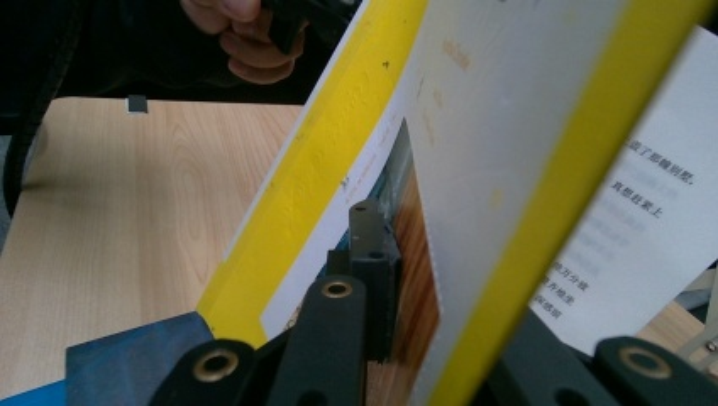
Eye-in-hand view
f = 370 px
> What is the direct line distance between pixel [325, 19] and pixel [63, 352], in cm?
24.0
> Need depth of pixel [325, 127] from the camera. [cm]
16.3
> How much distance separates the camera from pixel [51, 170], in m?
0.332
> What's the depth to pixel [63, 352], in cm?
21.6
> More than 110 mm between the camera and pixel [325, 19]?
yes
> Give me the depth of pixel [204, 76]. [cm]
24.8
